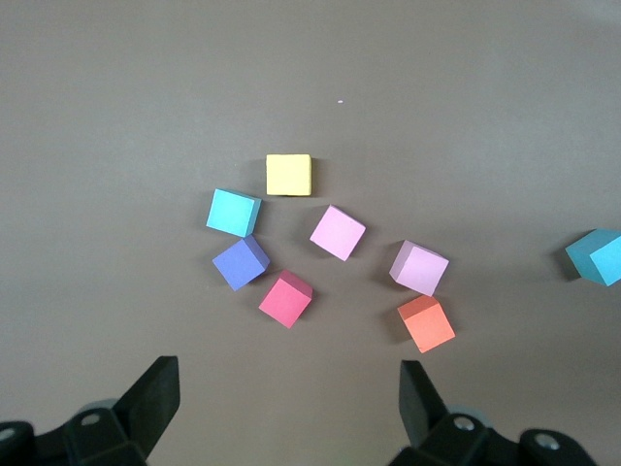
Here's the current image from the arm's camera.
Split the photo with one vertical cut so the light blue block seen at (234, 211) and the pale pink block seen at (419, 267) land in different parts: is the light blue block seen at (234, 211) in the right or left part?
Left.
Turn the photo upside down with a half-turn. Is the pale pink block seen at (419, 267) then to the right or left of the light blue block seen at (234, 211)?
Left.
